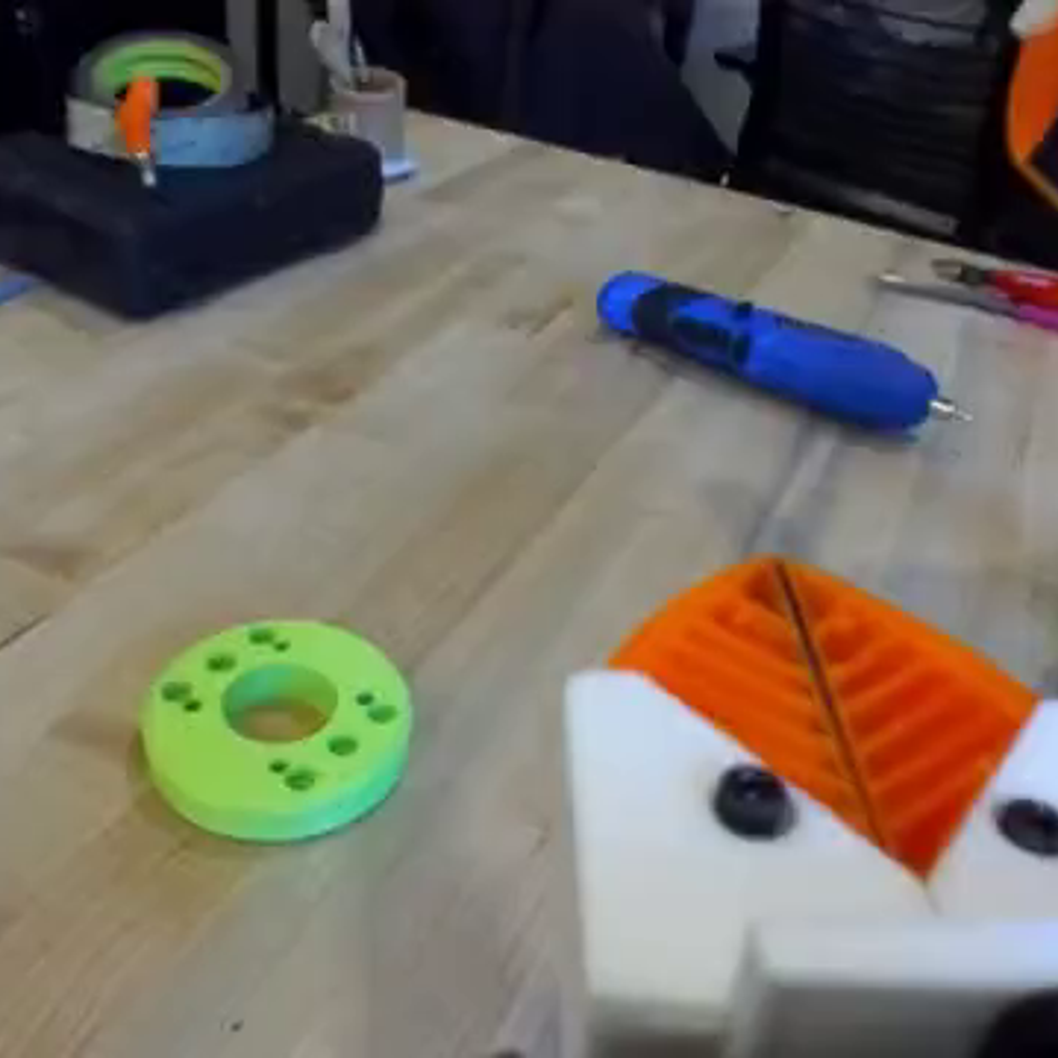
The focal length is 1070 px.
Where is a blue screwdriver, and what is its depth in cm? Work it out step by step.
Location: (768, 348)
Opposite edges: (597, 303), (938, 405)
Span in the image = sqrt((938 - 597)^2 + (405 - 303)^2) = 356 px
Physical span: about 20.7 cm
Depth = focal length * physical span / span in the image = 1070 * 20.7 / 356 = 62.2 cm
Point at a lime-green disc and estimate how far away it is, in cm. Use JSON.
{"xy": [277, 730], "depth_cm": 36.8}
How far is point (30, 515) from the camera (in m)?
0.462
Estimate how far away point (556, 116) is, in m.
1.796
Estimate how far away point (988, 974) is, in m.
0.080
